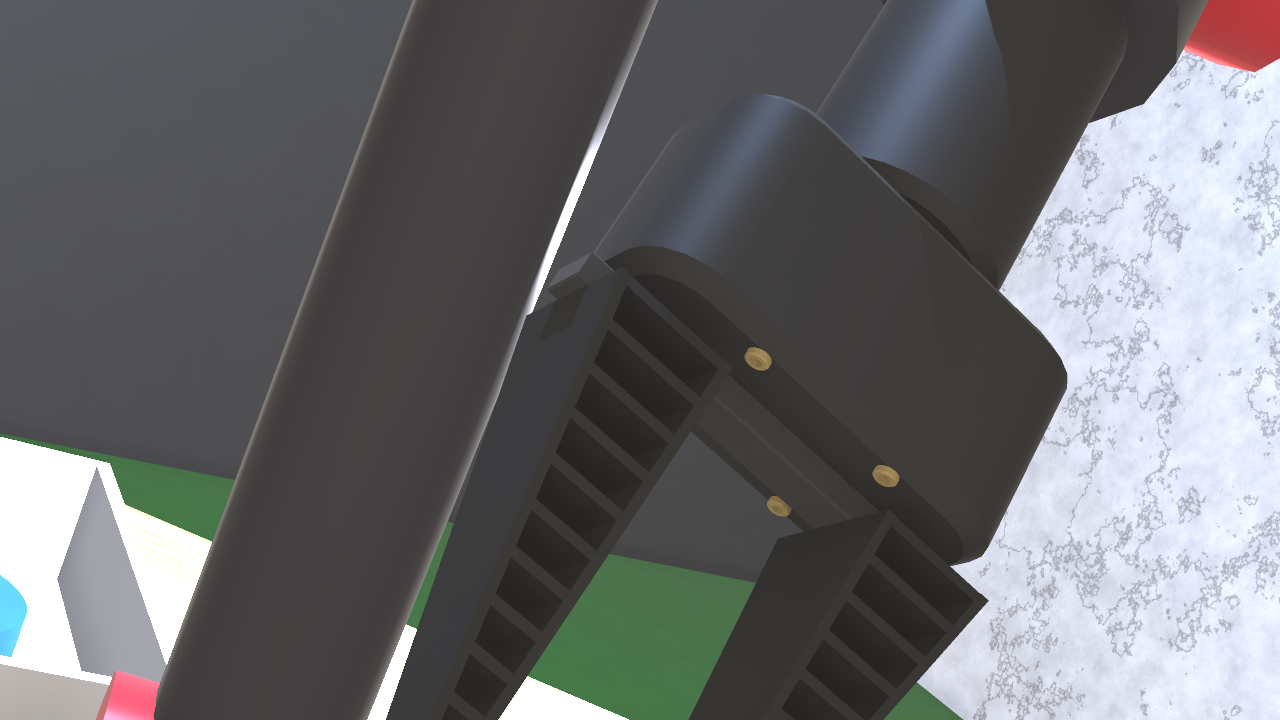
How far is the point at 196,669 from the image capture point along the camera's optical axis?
687 mm

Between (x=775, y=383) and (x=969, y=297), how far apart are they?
4.5cm

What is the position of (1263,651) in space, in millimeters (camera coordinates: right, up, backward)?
(1065, -498, -3495)

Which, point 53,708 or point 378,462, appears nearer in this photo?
point 378,462

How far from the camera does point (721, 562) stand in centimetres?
435.9

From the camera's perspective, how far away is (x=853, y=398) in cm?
37.4

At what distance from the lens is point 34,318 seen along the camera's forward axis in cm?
345.5

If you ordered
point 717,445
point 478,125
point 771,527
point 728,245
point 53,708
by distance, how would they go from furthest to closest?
point 771,527 → point 53,708 → point 478,125 → point 717,445 → point 728,245

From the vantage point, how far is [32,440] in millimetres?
3524

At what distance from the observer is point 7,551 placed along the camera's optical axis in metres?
1.156

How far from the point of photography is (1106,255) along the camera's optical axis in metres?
3.989

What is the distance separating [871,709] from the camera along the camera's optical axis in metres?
0.373

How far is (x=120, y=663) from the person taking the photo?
100.2 cm

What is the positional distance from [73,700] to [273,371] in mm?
2850

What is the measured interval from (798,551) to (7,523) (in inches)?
33.44

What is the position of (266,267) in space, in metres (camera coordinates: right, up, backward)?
(-0.662, 0.164, -3.625)

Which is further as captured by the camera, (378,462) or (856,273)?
(378,462)

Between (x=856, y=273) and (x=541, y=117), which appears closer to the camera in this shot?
(x=856, y=273)

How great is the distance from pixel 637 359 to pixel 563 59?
0.915ft

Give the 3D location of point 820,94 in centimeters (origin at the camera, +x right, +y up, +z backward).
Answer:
(35.9, 52.8, -406.6)

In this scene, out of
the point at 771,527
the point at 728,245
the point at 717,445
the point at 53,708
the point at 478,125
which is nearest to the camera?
the point at 728,245

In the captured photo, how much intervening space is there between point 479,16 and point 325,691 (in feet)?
0.761

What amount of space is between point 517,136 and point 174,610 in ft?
2.158
